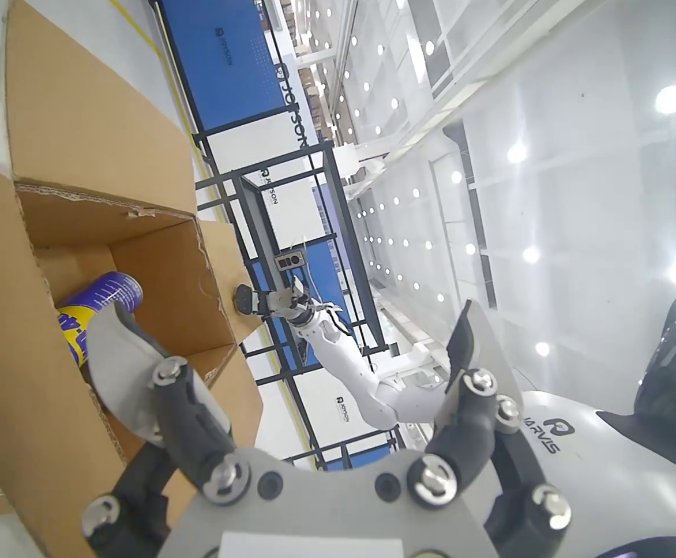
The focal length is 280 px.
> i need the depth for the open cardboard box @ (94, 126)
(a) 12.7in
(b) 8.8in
(b)
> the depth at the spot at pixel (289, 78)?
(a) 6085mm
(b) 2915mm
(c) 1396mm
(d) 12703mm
(b)
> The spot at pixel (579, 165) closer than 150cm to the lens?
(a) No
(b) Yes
(a)
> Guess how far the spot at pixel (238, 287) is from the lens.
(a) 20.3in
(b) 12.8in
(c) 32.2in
(a)
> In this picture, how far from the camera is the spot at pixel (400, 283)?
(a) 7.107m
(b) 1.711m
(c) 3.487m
(a)
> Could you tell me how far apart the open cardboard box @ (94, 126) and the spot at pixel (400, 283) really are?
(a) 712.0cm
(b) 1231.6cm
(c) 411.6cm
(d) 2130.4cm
(a)
